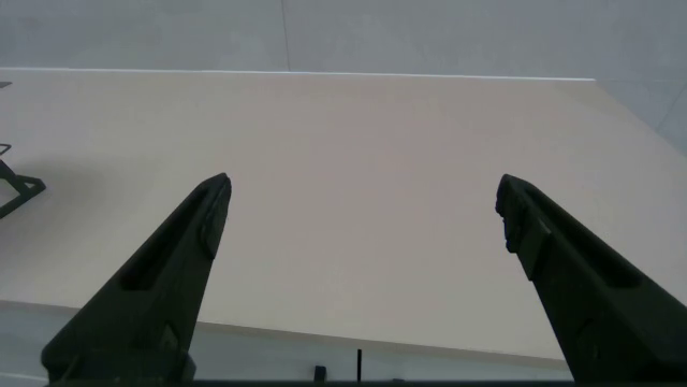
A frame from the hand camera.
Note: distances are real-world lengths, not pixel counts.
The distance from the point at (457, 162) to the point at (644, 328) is 41.3 centimeters.
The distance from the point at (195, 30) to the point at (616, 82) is 86.2 centimeters.
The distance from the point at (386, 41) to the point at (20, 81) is 71.5 centimeters.
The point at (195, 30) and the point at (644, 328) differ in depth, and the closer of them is the point at (644, 328).
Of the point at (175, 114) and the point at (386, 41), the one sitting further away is the point at (386, 41).
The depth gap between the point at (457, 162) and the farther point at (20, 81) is 21.5 centimeters.
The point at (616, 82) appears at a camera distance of 70.1 centimeters.
